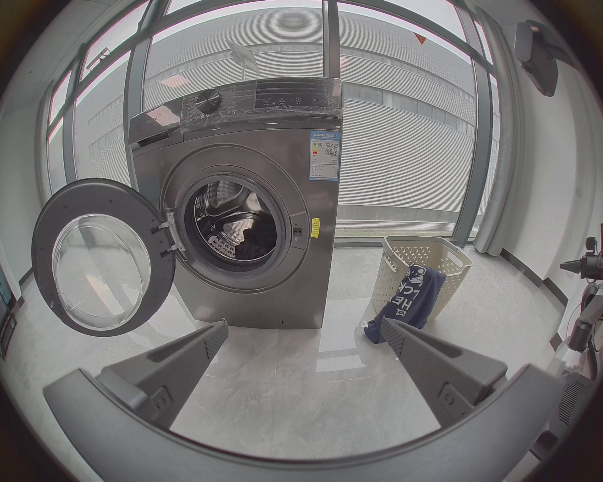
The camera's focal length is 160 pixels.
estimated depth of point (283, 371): 0.49 metres.
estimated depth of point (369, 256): 1.17 metres.
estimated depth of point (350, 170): 1.08 metres.
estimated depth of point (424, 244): 0.69 metres.
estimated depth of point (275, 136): 0.32 metres.
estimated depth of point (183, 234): 0.43 metres.
